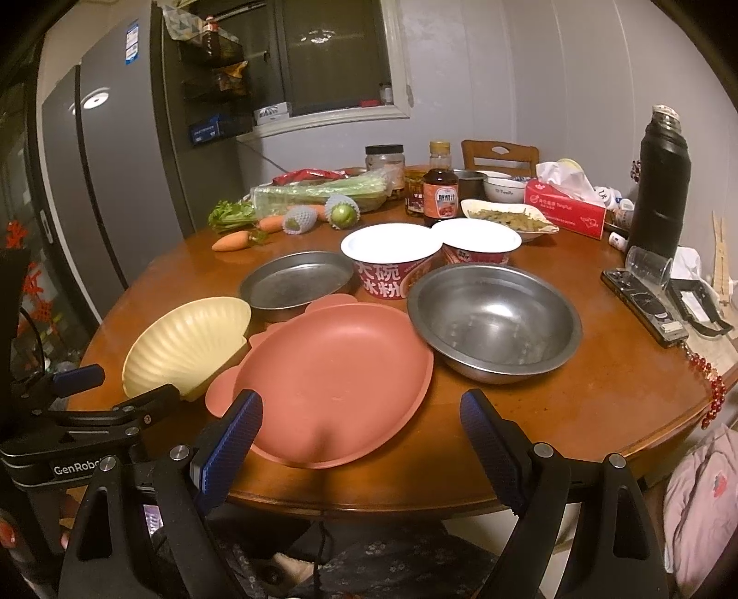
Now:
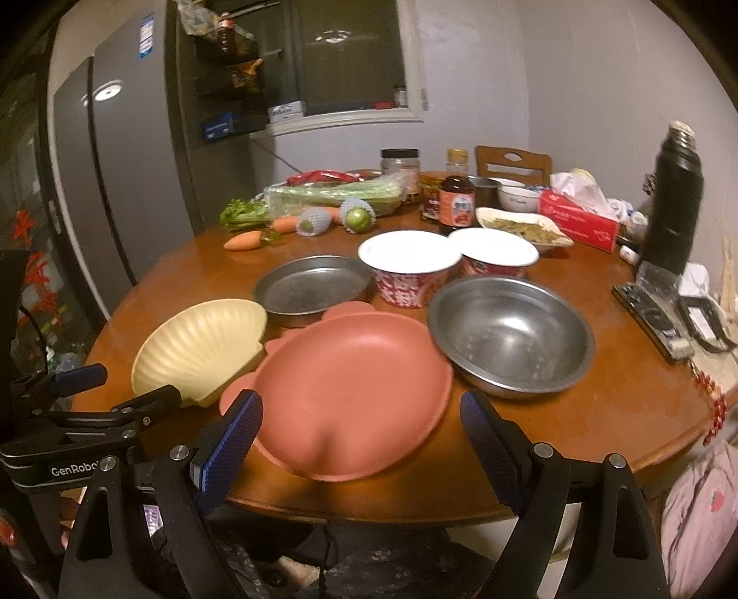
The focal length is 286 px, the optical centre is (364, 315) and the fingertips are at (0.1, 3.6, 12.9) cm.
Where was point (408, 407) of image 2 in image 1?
[393, 394]
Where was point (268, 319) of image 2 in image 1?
[252, 314]
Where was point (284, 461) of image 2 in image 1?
[272, 452]
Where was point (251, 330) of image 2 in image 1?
[236, 326]
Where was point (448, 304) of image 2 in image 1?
[429, 292]
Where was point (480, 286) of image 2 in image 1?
[463, 274]
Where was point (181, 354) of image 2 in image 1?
[171, 353]
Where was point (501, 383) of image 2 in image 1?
[486, 368]
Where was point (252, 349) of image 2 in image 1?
[238, 344]
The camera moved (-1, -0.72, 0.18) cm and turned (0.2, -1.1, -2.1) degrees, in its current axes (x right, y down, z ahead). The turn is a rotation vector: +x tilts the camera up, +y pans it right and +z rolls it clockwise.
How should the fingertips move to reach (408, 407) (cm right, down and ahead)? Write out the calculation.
Same point in image 1: (393, 394)
Lens distortion: too large to triangulate
Depth by eye: about 18.9 cm
Right of the camera: about 3.1 cm
Down from the camera: about 6.4 cm
Offset = (right, down, depth) - fingertips = (3.1, 6.4, 18.9) - (0.1, 3.6, 12.9) = (3.0, 2.8, 6.0) cm
Between the fingers? no
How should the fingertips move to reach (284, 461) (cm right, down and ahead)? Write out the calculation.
Same point in image 1: (272, 452)
Lens distortion: too large to triangulate
Depth by eye: about 14.3 cm
Right of the camera: about -4.5 cm
Down from the camera: about 8.4 cm
Offset = (right, down, depth) - fingertips = (-4.5, 8.4, 14.3) - (0.1, 3.6, 12.9) = (-4.6, 4.8, 1.4) cm
Between the fingers? no
